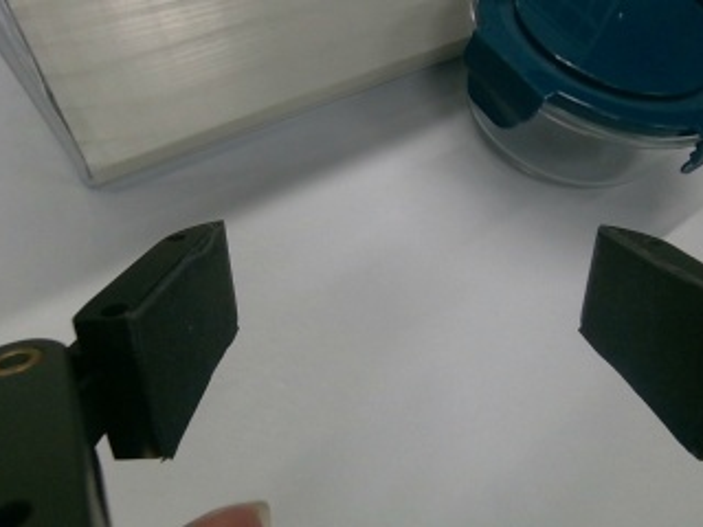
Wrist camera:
1. How far into the scene is the point at (381, 304), counting from the camera, in centimetres?
It's 22.4 centimeters away.
2. What is the Euclidean distance between the point at (313, 189) and the point at (605, 501), in centimetres?
They're about 19.5 centimeters apart.
3. Tell me the distance from the camera to the point at (293, 196). (Unit: centimetres)
24.9 centimeters.
